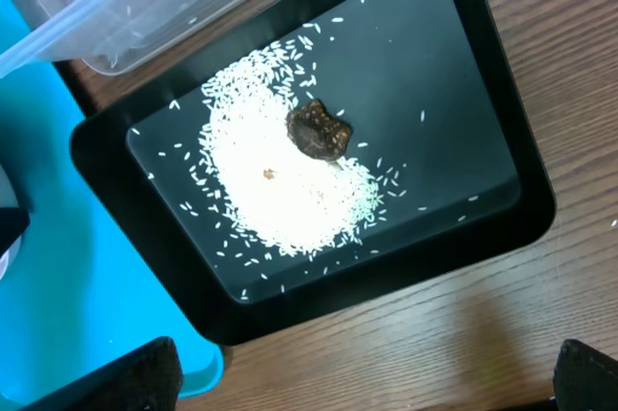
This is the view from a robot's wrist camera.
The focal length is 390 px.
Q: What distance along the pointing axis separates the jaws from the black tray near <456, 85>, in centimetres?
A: 18.8
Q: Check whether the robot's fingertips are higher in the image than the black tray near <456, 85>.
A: no
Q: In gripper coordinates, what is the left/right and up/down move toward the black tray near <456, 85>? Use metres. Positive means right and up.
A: 0.056, 0.044
